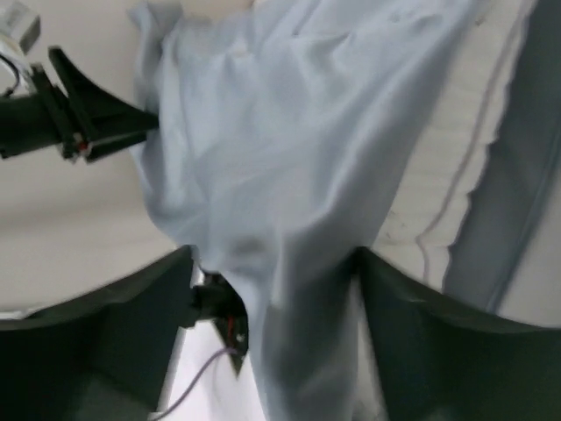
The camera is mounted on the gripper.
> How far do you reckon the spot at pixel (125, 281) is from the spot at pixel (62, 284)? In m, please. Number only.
0.796
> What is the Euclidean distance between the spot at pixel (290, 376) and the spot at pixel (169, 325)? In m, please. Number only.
0.056
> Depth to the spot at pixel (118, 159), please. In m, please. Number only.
0.688
